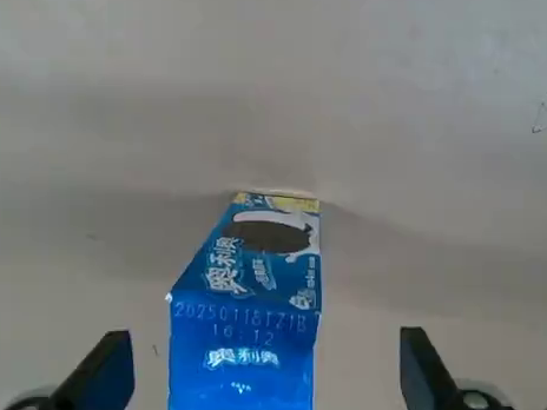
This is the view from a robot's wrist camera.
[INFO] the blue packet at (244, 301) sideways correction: 1.1 cm to the left
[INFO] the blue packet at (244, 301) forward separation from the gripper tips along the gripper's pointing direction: 2.4 cm
